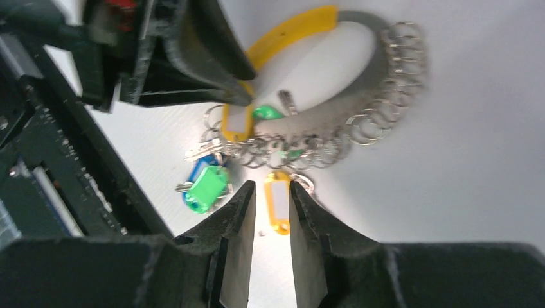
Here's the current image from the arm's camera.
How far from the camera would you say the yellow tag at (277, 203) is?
approximately 21.2 cm
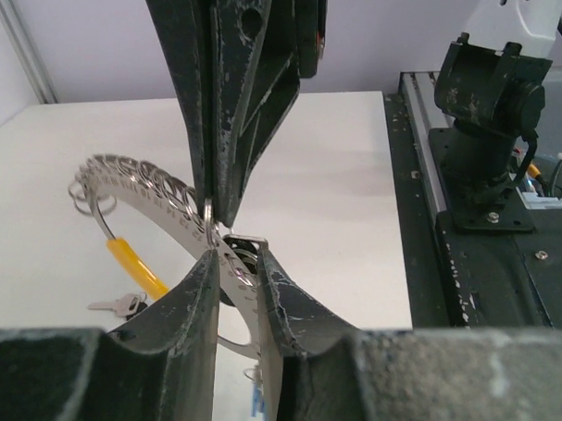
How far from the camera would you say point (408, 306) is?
approximately 35.1 cm
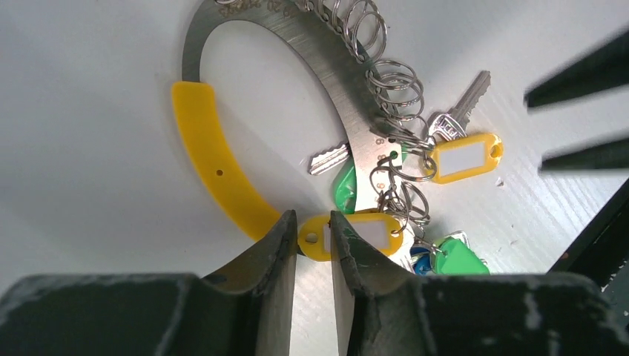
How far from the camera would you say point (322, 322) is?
approximately 16.5 cm
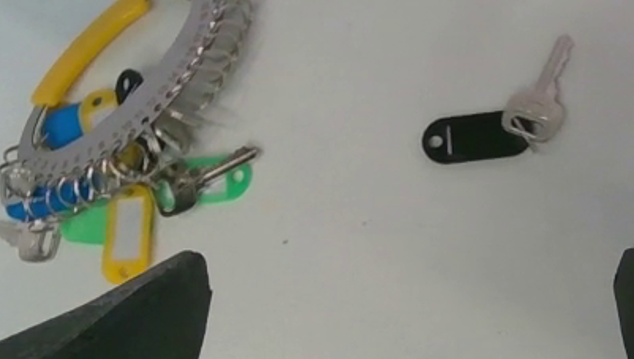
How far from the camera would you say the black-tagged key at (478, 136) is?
approximately 29.1 cm
